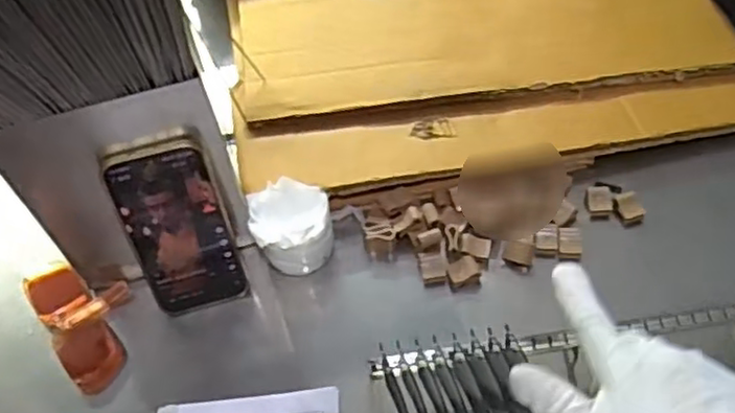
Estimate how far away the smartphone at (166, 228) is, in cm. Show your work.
Edge pixels: (145, 146), (207, 305)
Real size across the line of sight ≈ 13.5 cm
Apparent size = √((207 - 145)² + (305 - 146)²) = 171 px
Focal length ≈ 720 px
Distance from the camera = focal length × real size / apparent size = 720 × 13.5 / 171 = 56.8 cm
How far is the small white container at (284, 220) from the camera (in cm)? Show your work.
Edge pixels: (289, 178), (290, 276)
Real size across the line of sight ≈ 8.5 cm
Apparent size = √((290 - 289)² + (276 - 178)²) = 98 px
Distance from the camera = focal length × real size / apparent size = 720 × 8.5 / 98 = 62.4 cm
